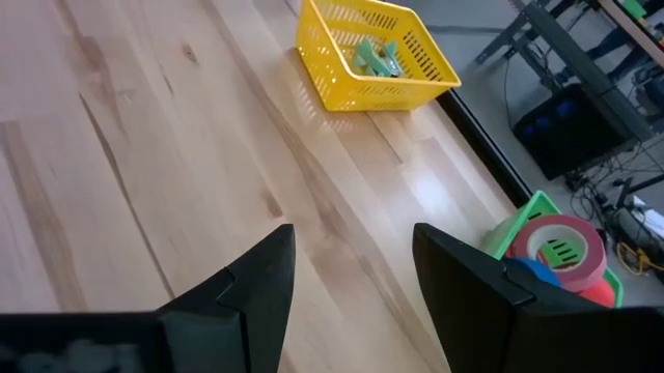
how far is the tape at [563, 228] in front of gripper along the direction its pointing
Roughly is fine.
Roughly 16 cm ahead of the tips.
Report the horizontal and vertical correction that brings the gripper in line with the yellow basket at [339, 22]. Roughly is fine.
Move the gripper 0 cm left and 9 cm up.
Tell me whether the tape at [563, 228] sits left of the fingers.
No
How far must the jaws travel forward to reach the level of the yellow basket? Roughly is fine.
Approx. 29 cm.
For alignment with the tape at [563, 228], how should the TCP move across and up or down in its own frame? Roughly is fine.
Aligning the claw with the tape at [563, 228] in gripper coordinates takes 19 cm right and 8 cm down.
